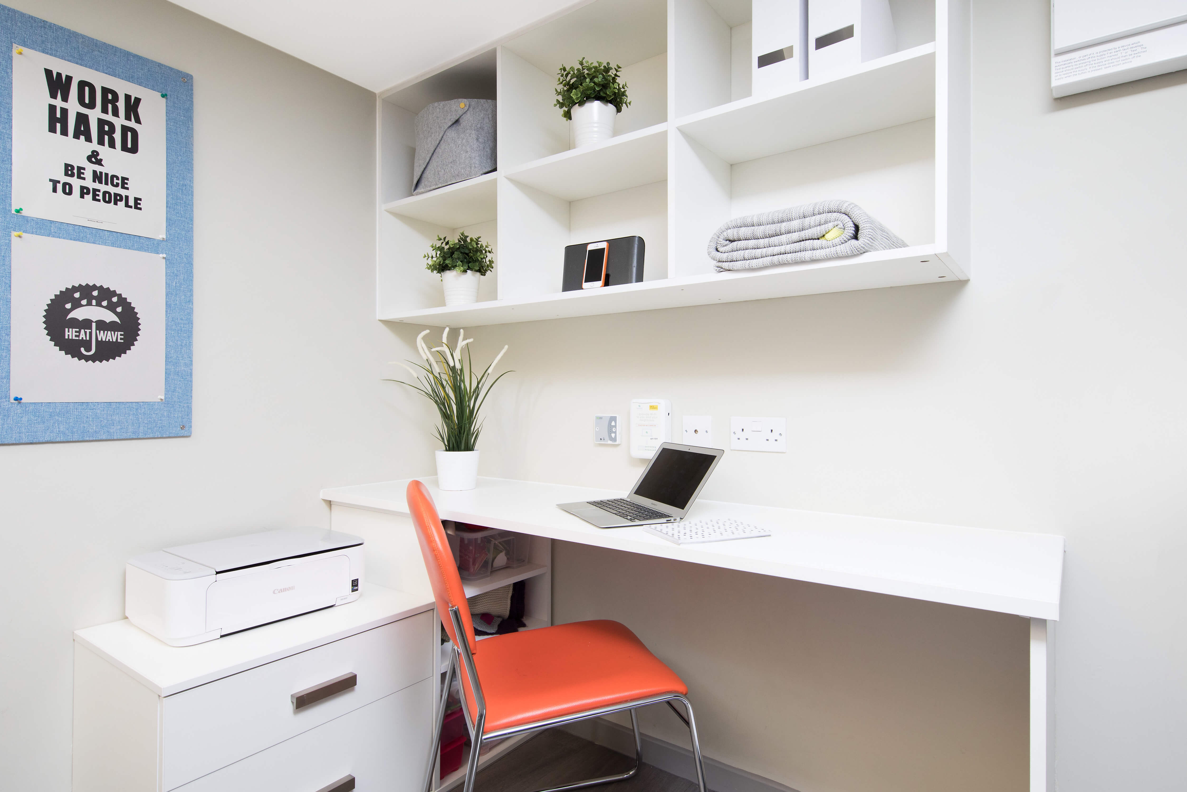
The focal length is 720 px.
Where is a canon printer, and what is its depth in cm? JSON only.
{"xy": [240, 583], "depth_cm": 143.9}
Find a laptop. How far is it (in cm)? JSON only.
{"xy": [655, 489], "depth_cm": 162.6}
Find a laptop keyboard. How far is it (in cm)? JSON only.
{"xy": [629, 509], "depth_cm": 159.1}
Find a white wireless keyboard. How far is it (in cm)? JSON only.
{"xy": [706, 531], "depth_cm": 137.0}
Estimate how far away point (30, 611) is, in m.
1.433
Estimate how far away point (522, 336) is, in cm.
212.2
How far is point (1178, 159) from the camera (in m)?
1.246
